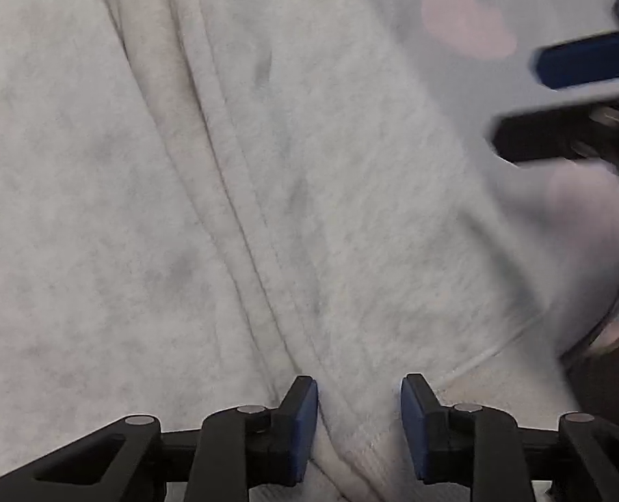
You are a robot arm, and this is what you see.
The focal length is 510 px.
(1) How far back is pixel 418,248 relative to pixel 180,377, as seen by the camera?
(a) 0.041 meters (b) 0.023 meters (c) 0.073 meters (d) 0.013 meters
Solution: a
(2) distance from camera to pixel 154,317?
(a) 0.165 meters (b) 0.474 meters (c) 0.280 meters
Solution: a
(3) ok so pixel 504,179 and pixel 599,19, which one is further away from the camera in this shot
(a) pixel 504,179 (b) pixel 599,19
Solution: b
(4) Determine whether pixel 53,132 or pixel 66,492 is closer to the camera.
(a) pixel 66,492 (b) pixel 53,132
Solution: a
